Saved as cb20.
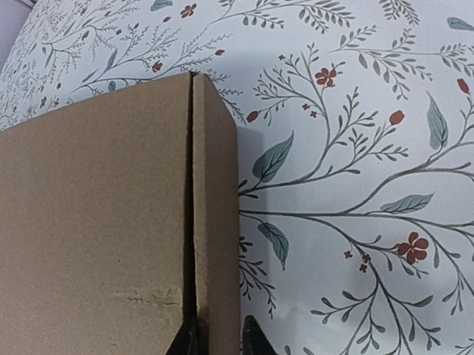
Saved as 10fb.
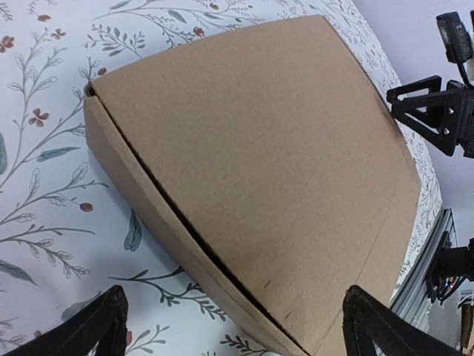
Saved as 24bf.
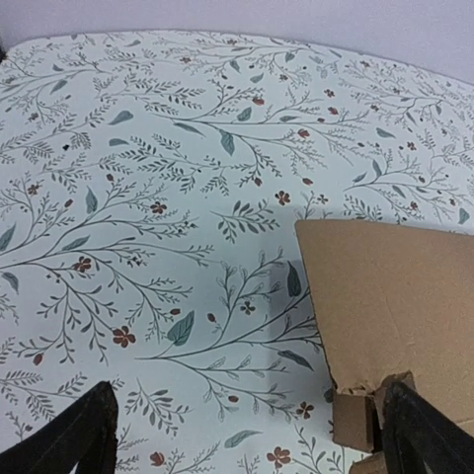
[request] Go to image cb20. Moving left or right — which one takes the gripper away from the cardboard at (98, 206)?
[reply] Right.
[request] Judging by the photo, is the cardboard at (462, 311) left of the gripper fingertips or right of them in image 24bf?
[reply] Right.
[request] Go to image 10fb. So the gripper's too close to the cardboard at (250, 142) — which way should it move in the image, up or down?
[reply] Down.
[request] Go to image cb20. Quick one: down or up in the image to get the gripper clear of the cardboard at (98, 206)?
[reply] Down.
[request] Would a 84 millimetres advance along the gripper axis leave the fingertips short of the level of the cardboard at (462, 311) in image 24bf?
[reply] Yes.
